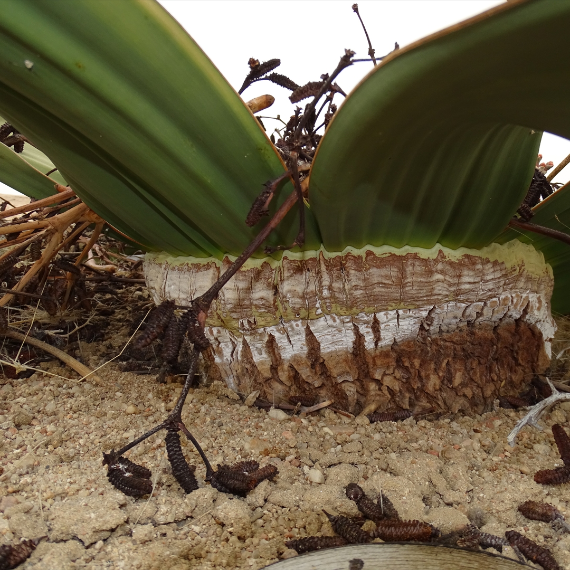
### From where the camera sits, does the surface at (340,278) lie nearer than the dark brown cone at (314,543)?
Nope

### From where the camera sits, does the surface at (423,249) lie nearer than the surface at (151,150)?
Nope

### Checking: how far is the dark brown cone at (314,543) from the surface at (151,150), in centimeters?
About 21.4 cm

### In the actual world, the surface at (398,319) is how far from the surface at (340,278), in centimeters?
About 4.7 cm

### Camera-to-surface at (398,319) range, in centimeters?
About 40.9 cm

